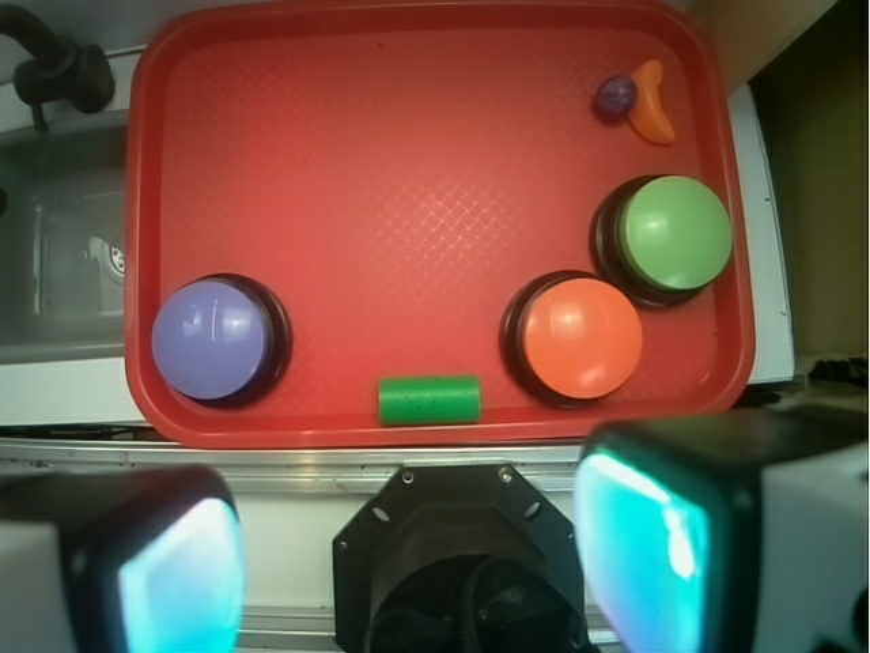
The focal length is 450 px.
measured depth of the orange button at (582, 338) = 26.2 centimeters.
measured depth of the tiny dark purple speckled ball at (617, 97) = 28.6 centimeters.
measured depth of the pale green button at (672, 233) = 26.6 centimeters.
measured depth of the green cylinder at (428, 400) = 27.0 centimeters.
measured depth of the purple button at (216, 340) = 25.9 centimeters.
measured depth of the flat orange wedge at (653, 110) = 29.3 centimeters.
